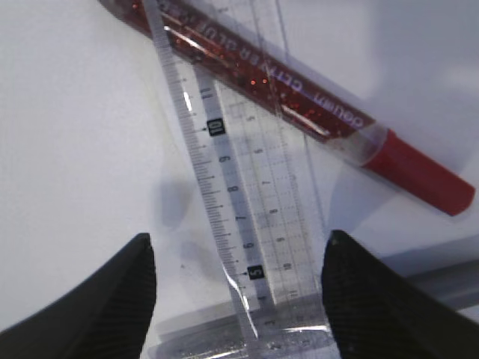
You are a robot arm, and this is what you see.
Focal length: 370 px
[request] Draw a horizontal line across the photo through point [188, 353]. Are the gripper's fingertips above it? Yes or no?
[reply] Yes.
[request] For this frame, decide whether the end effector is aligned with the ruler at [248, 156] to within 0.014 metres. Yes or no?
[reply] No.
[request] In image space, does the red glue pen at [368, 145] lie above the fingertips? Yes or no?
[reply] Yes.
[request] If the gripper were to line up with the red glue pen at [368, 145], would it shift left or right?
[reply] Right.
